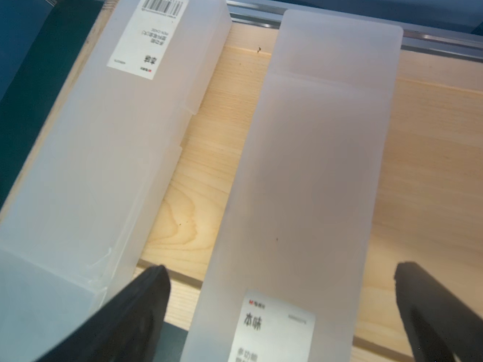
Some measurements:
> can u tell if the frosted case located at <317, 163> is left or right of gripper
Right.
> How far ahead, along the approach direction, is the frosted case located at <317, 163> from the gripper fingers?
About 2.0 in.
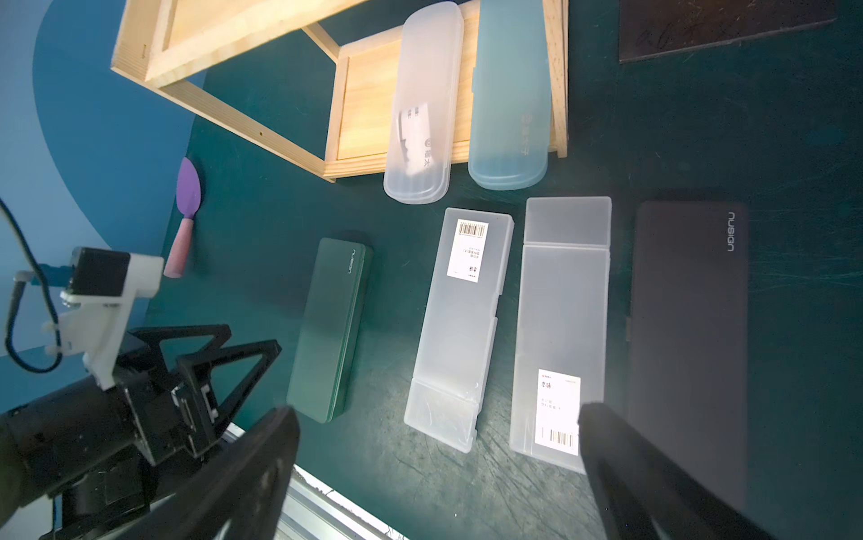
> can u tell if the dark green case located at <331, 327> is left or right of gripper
Left.
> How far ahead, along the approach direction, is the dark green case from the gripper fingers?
About 9.1 in.
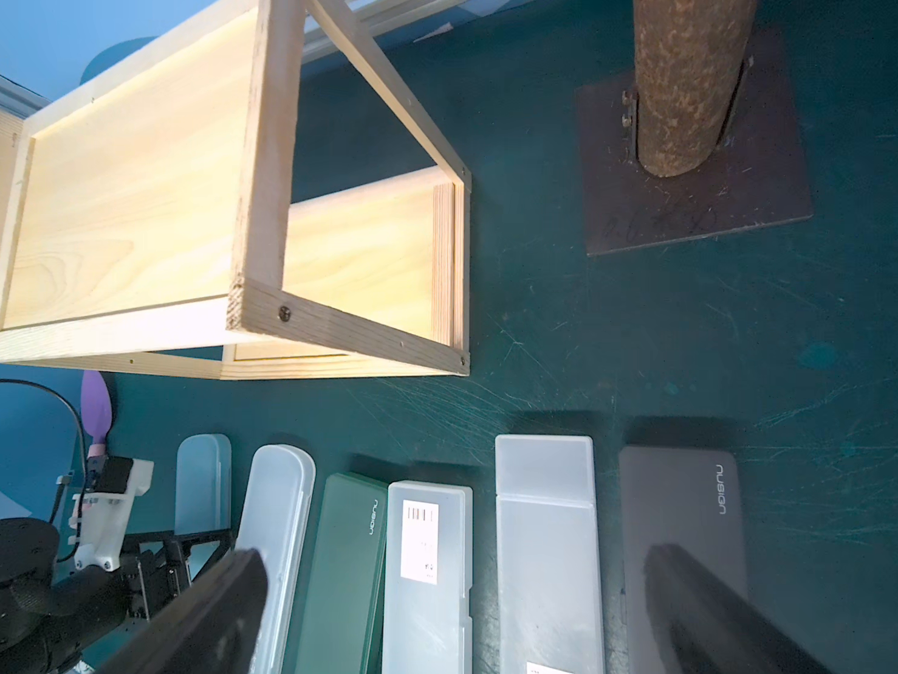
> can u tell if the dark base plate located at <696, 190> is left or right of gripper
Right.
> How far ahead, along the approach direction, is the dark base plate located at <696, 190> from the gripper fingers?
About 10.2 in.
